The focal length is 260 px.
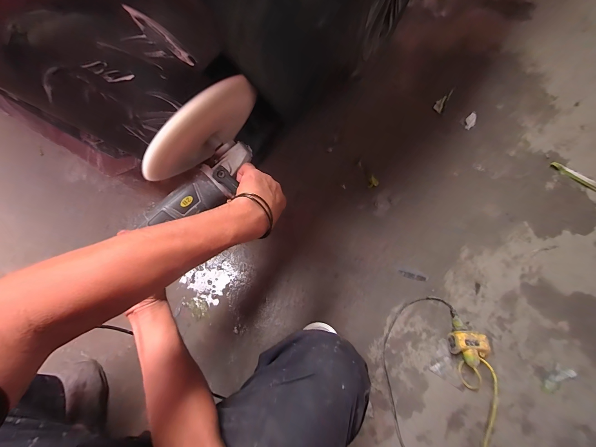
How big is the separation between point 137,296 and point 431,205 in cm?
81.4

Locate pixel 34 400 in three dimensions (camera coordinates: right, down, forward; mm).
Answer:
(-550, 370, 549)

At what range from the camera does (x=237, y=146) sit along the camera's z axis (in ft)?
1.532

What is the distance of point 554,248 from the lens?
78.0cm

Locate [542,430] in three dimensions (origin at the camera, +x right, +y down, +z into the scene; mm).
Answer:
(584, 495, 628)

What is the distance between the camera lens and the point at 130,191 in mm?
891

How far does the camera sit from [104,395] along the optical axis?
0.697 metres

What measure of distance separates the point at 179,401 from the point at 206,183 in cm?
33.0

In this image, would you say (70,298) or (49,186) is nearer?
(70,298)

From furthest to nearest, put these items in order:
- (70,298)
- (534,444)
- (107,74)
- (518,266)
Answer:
(518,266) > (534,444) > (107,74) > (70,298)

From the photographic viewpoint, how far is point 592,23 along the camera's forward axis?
104.2cm

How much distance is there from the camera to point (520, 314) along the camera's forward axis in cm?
71.4

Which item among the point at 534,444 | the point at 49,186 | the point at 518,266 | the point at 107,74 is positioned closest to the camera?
the point at 107,74

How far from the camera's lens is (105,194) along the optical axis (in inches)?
34.74

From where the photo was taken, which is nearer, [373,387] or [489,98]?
[373,387]

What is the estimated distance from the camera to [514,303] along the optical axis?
0.734 metres

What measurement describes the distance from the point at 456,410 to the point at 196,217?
77.8 cm

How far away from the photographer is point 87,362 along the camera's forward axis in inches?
27.95

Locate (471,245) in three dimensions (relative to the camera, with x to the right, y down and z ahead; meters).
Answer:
(0.519, 0.065, 0.788)

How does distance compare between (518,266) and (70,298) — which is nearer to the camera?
(70,298)

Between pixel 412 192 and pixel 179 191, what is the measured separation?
0.685 metres

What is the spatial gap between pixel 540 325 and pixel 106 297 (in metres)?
0.974

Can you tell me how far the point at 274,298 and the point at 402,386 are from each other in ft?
1.327
